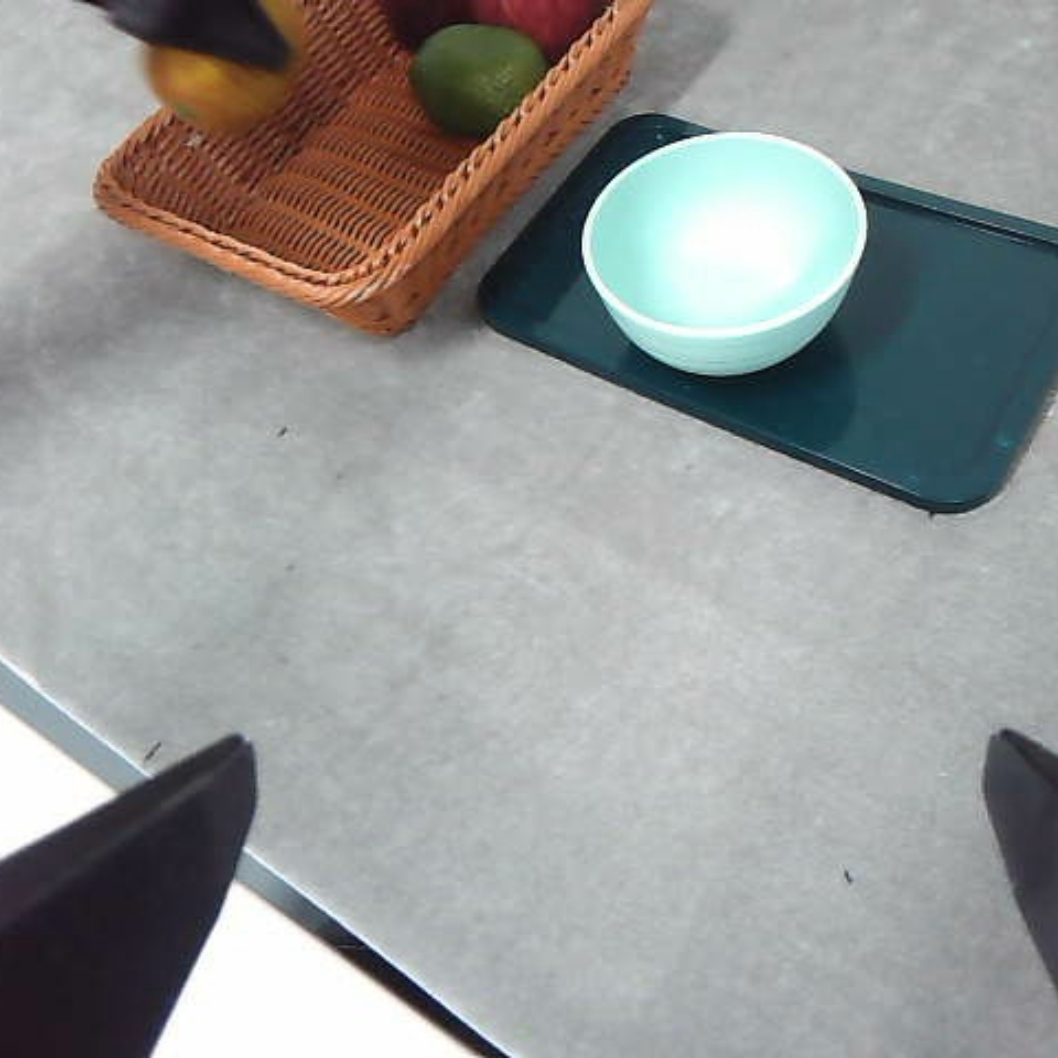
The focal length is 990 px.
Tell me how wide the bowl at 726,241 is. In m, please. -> 0.121 meters
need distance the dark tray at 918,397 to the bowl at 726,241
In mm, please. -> 119 millimeters
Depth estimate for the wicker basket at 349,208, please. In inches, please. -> 21.1 inches
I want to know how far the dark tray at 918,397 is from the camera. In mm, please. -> 433 millimeters
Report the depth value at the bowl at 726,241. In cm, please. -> 47.3 centimeters
